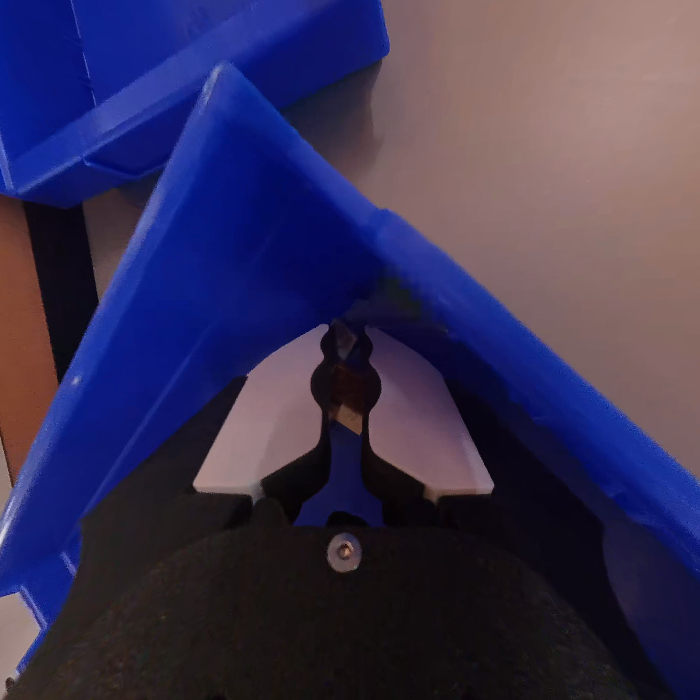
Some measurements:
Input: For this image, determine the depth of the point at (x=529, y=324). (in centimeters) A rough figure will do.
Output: Looks like 12cm.
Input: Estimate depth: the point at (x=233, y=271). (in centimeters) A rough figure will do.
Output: The depth is 7cm.
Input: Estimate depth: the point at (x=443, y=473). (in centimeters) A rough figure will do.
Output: 7cm from the camera.
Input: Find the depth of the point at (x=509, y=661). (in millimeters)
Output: The point at (x=509, y=661) sits about 39mm away.
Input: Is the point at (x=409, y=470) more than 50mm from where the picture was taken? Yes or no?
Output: yes
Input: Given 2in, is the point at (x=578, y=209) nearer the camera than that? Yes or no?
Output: no
